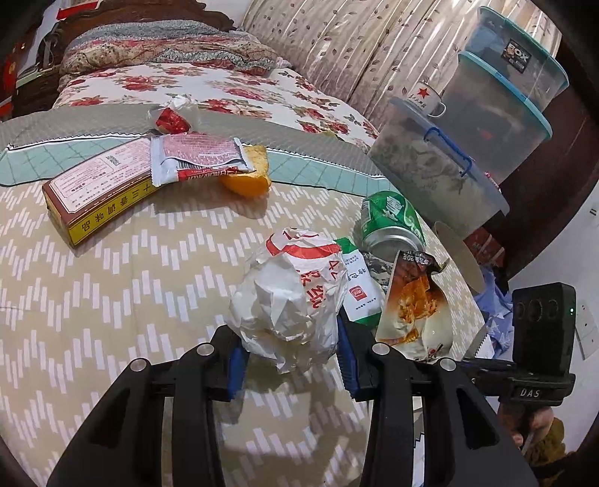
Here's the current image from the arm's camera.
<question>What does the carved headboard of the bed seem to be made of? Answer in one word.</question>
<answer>Wood</answer>
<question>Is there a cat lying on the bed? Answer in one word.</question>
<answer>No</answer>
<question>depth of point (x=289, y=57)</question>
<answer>Approx. 49.3 inches</answer>
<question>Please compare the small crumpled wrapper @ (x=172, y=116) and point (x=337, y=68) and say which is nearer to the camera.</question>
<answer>The small crumpled wrapper @ (x=172, y=116)</answer>
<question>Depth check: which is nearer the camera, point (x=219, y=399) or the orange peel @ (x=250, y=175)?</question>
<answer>Point (x=219, y=399)</answer>
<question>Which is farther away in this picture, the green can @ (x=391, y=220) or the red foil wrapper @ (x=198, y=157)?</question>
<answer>The green can</answer>
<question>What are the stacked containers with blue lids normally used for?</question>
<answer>storing household items</answer>
